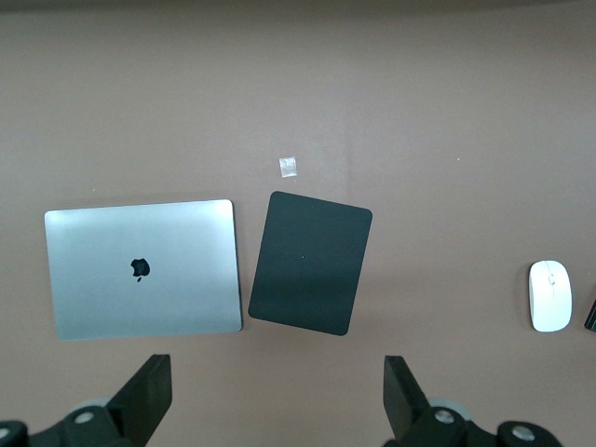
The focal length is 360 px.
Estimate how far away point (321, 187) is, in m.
0.564
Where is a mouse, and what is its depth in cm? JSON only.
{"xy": [551, 295], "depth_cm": 54.5}
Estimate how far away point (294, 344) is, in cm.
58.0
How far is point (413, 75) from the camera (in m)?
0.550
